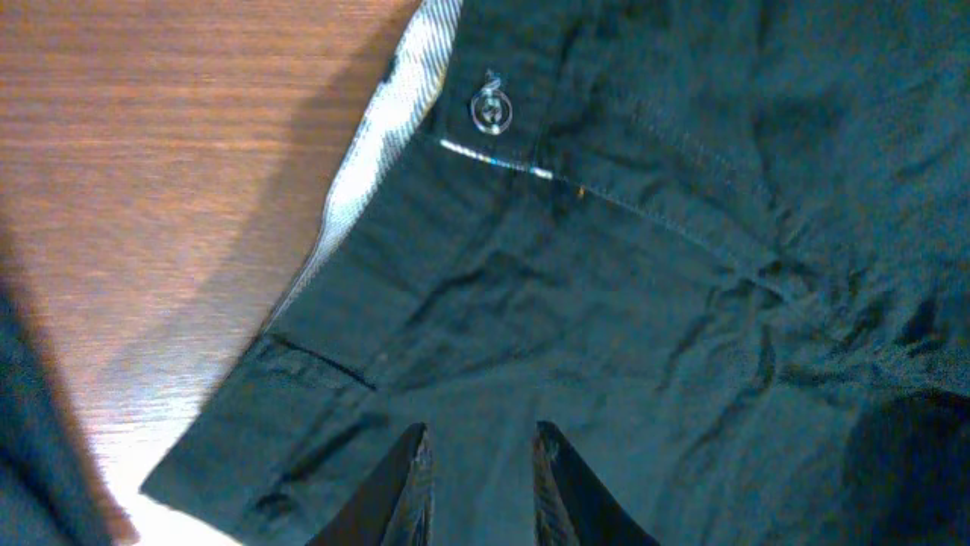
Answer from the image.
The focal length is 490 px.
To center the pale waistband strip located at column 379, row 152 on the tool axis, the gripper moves 0.040 metres left and 0.032 metres up.
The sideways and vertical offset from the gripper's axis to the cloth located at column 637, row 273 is 0.066 metres right and 0.022 metres down.
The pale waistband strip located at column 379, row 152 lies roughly 0.125 metres from the fingertips.
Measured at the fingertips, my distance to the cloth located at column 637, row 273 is 0.140 metres.
